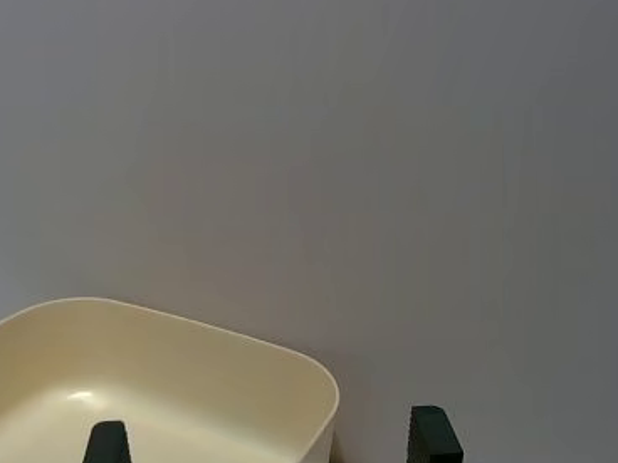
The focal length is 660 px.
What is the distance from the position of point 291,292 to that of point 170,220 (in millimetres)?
94

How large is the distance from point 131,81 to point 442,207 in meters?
0.204

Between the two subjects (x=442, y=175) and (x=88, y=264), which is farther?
(x=88, y=264)

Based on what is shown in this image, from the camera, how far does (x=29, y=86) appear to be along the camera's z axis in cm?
44.3

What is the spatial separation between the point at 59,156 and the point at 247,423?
0.226m

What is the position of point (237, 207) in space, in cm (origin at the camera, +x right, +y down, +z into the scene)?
(-4.5, -1.4, 41.0)

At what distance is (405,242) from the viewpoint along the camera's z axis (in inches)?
14.80

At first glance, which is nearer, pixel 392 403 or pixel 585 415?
pixel 585 415

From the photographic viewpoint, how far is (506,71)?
0.333 meters

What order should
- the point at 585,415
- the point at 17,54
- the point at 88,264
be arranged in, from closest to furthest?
the point at 585,415 → the point at 17,54 → the point at 88,264

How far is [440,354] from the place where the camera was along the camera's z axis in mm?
388

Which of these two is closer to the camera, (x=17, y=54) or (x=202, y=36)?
(x=202, y=36)

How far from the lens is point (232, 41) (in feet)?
1.240

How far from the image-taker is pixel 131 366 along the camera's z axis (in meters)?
0.472

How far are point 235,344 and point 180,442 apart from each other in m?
0.085

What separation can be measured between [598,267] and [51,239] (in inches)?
14.37

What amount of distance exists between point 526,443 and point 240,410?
18.3 cm

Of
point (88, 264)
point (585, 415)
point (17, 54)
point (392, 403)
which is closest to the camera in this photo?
point (585, 415)

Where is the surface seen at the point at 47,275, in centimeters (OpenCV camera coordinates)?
(-20.2, 3.4, 49.5)

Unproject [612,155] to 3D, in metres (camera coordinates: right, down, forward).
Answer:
(0.143, -0.035, 0.327)

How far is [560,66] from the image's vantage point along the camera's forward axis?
1.062 feet

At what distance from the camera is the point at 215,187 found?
412mm

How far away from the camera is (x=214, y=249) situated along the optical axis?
0.427 m
